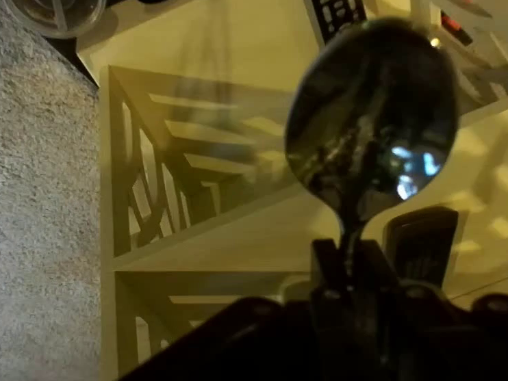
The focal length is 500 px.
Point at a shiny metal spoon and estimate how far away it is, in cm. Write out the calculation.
Location: (373, 115)
Endpoints: (307, 189), (437, 49)
Apparent size = sqrt((437 - 307)^2 + (189 - 49)^2) = 191 px
Physical size: about 4.9 cm
Distance from the camera = focal length * physical size / apparent size = 500 * 4.9 / 191 = 12.8 cm
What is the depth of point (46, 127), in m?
1.179
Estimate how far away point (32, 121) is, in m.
1.160
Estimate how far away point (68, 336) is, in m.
1.765
